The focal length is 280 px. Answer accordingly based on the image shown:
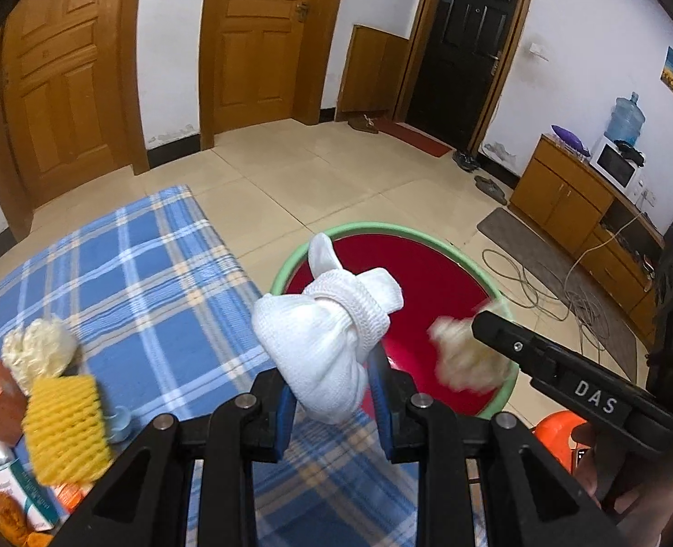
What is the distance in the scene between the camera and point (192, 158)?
1.413 m

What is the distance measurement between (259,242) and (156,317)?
87.8 cm

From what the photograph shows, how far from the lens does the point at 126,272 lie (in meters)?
0.201

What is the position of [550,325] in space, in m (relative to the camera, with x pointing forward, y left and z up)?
(0.972, -0.960, -0.231)

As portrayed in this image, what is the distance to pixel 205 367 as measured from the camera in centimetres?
16.4

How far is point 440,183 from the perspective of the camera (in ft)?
5.366

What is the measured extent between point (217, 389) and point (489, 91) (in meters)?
2.530

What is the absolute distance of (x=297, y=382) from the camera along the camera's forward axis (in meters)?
0.085

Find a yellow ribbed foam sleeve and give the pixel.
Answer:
(65, 431)

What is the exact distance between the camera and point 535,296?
42.59 inches

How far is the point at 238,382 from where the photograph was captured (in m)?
0.162

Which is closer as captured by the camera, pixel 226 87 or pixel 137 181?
pixel 137 181

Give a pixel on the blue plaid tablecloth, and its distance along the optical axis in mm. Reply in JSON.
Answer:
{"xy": [127, 276], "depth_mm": 198}

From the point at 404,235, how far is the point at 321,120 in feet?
6.925

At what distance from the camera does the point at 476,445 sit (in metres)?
0.060

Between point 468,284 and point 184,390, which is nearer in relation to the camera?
point 184,390

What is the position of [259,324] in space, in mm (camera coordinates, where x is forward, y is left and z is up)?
(90, 26, -17)

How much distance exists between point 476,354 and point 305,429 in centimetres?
12.6

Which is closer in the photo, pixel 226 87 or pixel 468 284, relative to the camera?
pixel 468 284
